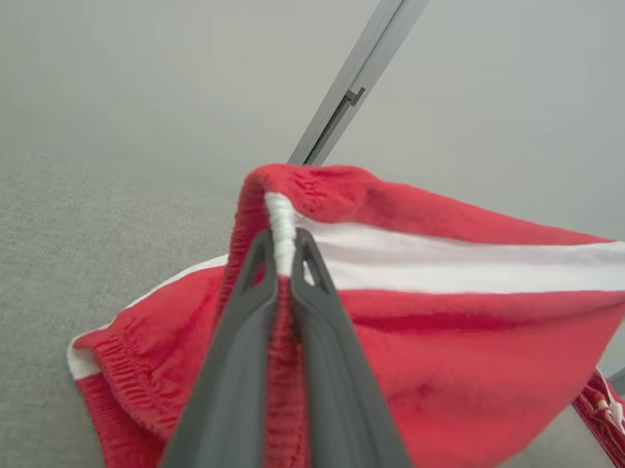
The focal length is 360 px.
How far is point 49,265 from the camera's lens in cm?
20.0

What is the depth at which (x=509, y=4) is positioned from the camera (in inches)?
22.26

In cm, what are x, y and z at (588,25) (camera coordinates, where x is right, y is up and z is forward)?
(47.4, 36.0, 60.3)

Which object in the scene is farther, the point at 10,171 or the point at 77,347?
the point at 10,171

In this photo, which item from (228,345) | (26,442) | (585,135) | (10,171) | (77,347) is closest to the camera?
(228,345)

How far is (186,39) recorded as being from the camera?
510mm

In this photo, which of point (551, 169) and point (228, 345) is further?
point (551, 169)

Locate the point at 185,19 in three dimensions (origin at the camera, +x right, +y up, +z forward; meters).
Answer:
(-0.186, 0.316, 0.495)

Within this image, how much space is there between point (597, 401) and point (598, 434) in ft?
0.112

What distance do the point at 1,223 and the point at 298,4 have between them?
485 millimetres

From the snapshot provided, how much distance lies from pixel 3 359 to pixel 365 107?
23.61 inches

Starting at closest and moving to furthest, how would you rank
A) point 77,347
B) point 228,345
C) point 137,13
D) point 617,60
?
point 228,345
point 77,347
point 137,13
point 617,60

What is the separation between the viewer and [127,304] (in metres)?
0.209

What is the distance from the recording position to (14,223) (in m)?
0.209

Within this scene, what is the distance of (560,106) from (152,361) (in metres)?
0.815

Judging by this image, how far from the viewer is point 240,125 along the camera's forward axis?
0.603 meters

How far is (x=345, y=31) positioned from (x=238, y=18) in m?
0.167

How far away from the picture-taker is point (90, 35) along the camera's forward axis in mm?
484

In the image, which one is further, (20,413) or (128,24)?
(128,24)

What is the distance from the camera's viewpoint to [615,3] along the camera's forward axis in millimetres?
586

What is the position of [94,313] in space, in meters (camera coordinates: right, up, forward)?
(-0.121, -0.045, 0.194)

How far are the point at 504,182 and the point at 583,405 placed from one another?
48.7 centimetres

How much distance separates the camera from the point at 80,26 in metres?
0.475
